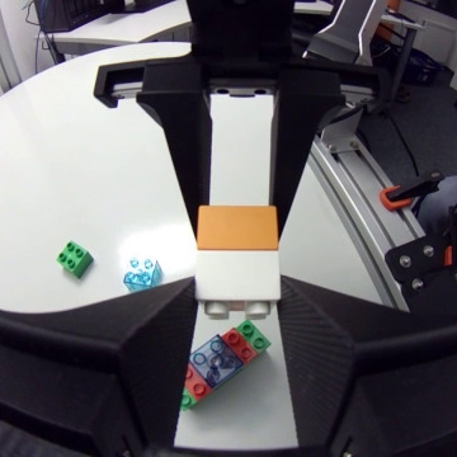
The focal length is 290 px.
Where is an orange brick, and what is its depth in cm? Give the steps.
Pixel: (236, 227)
Opposite edges: (198, 227), (276, 227)
Span in pixels = 276 − 198 = 78 px
True span ≈ 3.0 cm
Depth = focal length × true span / span in pixels = 290 × 3.0 / 78 = 11.2 cm
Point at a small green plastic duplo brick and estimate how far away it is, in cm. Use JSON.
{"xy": [75, 259], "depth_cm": 28.5}
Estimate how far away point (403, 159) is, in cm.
148.9
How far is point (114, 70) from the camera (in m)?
0.14
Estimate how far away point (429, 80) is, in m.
2.11
